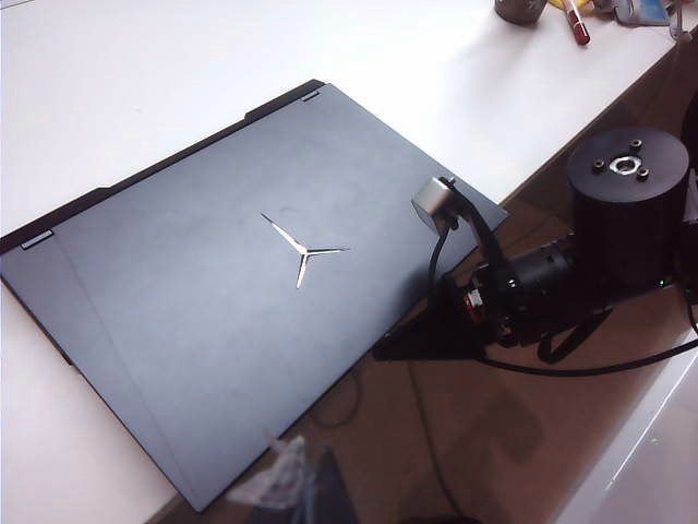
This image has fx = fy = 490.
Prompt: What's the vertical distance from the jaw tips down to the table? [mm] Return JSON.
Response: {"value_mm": 271}

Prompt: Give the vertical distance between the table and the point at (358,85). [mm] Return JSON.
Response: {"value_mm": 0}

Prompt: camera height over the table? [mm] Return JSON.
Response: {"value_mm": 372}

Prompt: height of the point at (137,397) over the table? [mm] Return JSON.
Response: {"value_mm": 19}

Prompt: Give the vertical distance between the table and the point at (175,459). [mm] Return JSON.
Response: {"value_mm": 17}

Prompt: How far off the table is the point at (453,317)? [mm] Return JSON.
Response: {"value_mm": 74}

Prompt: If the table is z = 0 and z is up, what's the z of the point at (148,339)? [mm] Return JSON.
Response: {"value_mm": 19}

